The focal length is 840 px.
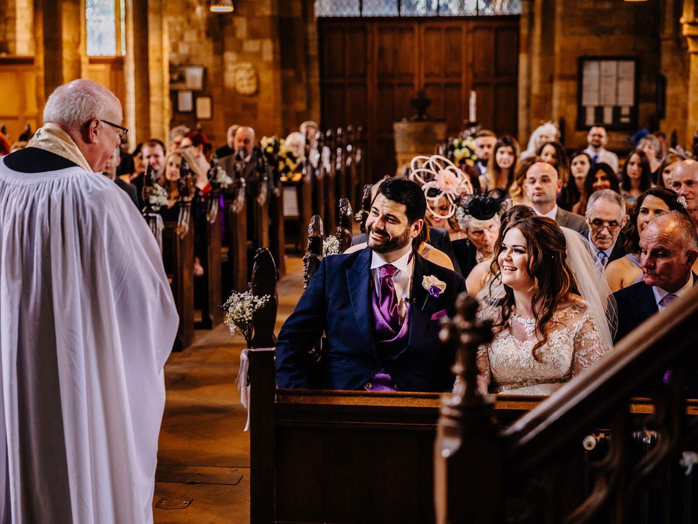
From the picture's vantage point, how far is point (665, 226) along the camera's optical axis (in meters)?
3.29

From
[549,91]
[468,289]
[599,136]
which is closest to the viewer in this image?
[468,289]

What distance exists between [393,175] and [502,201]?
14.0m

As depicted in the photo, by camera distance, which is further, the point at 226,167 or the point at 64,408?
the point at 226,167

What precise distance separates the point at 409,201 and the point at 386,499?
3.98 feet

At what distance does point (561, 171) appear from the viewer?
21.3 ft

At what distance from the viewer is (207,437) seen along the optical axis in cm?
452

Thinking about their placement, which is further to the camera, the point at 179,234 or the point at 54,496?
the point at 179,234

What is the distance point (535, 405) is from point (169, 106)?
15.2m

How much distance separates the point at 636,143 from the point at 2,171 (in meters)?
11.2

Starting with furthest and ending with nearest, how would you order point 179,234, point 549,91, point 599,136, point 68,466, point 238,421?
1. point 549,91
2. point 599,136
3. point 179,234
4. point 238,421
5. point 68,466

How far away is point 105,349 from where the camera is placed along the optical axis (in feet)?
8.69

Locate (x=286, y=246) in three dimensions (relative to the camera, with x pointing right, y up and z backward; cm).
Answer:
(-86, 22, -1142)

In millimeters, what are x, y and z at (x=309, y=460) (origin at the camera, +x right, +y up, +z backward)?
(-124, -624, -2635)

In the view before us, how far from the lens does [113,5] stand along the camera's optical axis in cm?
1867

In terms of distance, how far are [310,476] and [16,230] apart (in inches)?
47.3

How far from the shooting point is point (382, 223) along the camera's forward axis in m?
3.26

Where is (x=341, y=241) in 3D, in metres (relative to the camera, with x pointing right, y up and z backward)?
(-0.04, 0.11, -4.45)

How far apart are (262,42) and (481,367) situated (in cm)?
1480

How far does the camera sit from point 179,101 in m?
17.4

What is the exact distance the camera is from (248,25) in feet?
55.8

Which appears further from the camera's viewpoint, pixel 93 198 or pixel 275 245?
pixel 275 245

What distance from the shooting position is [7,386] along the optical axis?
257cm
